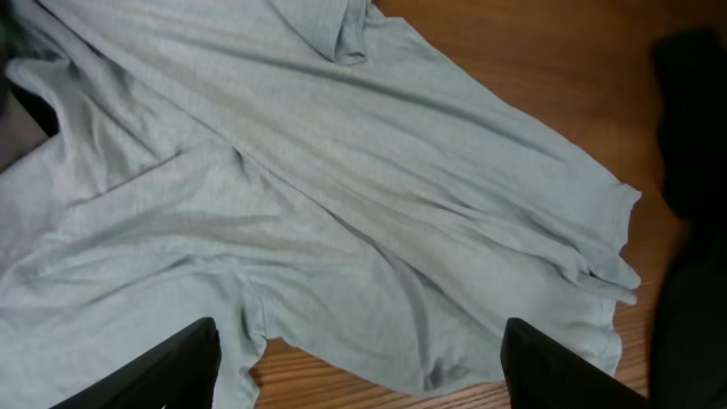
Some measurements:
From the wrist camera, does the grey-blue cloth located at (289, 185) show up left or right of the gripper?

For the grey-blue cloth located at (289, 185), it's left.

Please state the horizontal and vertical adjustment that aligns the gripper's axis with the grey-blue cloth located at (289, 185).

The gripper should go 62 mm left and 48 mm down.

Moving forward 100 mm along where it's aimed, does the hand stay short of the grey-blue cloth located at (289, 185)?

yes

